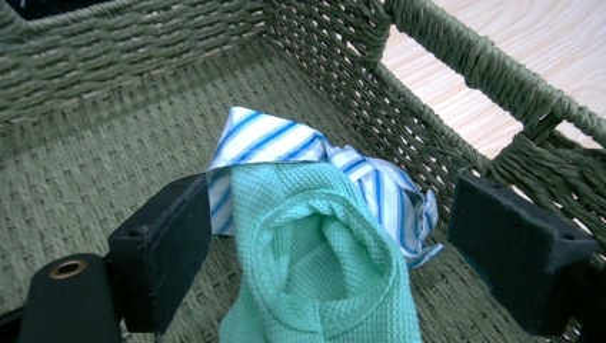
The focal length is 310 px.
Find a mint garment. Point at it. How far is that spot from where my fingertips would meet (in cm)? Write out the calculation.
Where the fingertips would meet: pixel (331, 189), depth ≈ 11.2 cm
Mint garment: pixel (325, 289), depth ≈ 16.5 cm
Ahead = object depth - fingertip depth = 16.5 - 11.2 = 5.3 cm
Right of the fingertips ≈ 0.2 cm
Down from the fingertips ≈ 5.7 cm
Distance = √(ahead² + right² + down²) = √(5.3² + 0.2² + 5.7²) = 7.8 cm
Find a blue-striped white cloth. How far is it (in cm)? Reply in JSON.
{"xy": [263, 139], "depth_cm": 15.3}
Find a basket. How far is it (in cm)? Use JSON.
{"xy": [127, 72], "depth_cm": 25.6}
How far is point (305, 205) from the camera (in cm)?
15.8
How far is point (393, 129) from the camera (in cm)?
19.4
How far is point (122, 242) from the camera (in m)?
0.062
